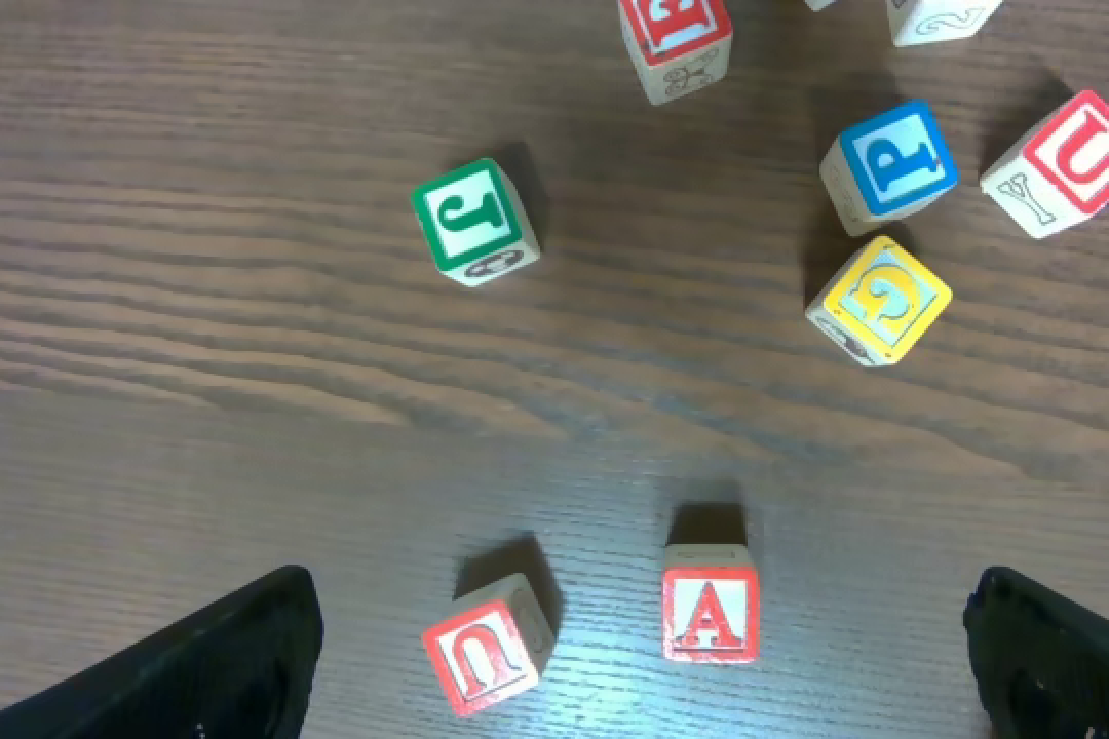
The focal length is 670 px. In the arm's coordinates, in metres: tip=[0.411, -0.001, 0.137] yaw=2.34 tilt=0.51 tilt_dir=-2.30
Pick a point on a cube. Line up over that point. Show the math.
Cube: at (709, 612)
Where the gripper would land: (650, 485)
Error right in the image ≈ 0.019 m
Error up in the image ≈ -0.035 m
Image right, in the arm's axes = (cos(yaw), sin(yaw)) = (cos(2.34), sin(2.34)) = (-0.696, 0.718)
Image up, in the arm's axes = (-sin(yaw), cos(yaw)) = (-0.718, -0.696)
Move = error right × image right + error up × image up = 0.019 × (-0.696, 0.718) + (-0.035) × (-0.718, -0.696) = (0.012, 0.038) m
Target = tip + move = (0.411, -0.001) + (0.012, 0.038) = (0.423, 0.037) m
Distance to move = √(0.012² + 0.038²) = 0.040 m
Lined up already (within 0.02 m)? 0.040 ≥ 0.02, so no
